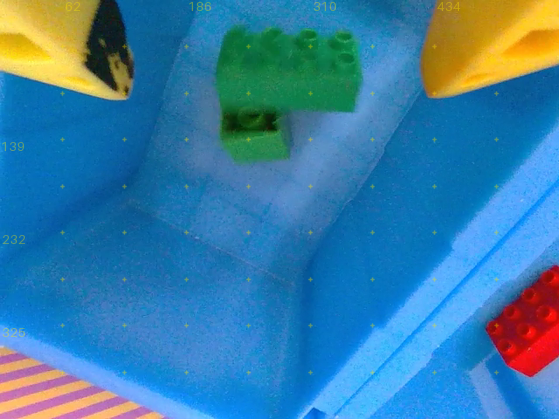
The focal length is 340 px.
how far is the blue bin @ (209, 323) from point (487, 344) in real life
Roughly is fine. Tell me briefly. Around 20 cm, point to point.
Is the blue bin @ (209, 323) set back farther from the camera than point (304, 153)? No
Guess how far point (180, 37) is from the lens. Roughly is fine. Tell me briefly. Estimated at 18 cm.
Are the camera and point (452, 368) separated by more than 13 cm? Yes
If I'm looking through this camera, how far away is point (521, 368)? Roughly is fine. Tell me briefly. 21 cm, roughly.
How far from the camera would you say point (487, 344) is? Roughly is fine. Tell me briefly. 24 cm or so.
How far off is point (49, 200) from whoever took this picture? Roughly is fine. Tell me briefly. Point (49, 200) sits about 14 cm away.
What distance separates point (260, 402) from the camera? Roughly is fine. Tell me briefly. Roughly 15 cm.
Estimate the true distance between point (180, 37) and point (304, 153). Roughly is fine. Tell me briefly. Best guess: 9 cm.
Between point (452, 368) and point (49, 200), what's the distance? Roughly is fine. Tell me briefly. About 27 cm, straight-line.
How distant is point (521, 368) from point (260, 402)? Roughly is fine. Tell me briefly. approx 17 cm
